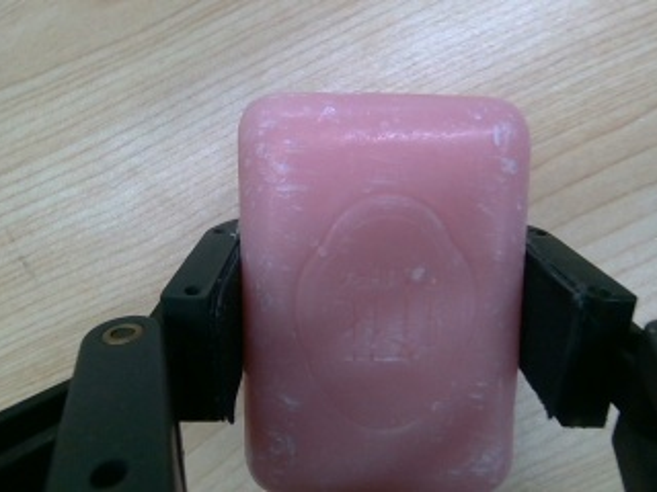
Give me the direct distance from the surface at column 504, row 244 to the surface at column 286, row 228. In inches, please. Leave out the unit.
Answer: 1.4
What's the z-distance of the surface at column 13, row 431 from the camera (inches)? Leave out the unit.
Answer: 2.4
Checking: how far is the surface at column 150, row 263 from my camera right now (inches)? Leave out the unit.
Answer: 5.1
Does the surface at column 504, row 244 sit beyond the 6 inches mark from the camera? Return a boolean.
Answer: False
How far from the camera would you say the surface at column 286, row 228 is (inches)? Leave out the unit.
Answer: 2.7
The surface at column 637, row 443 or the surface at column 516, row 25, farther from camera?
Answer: surface at column 516, row 25
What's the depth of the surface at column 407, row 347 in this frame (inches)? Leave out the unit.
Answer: 2.8
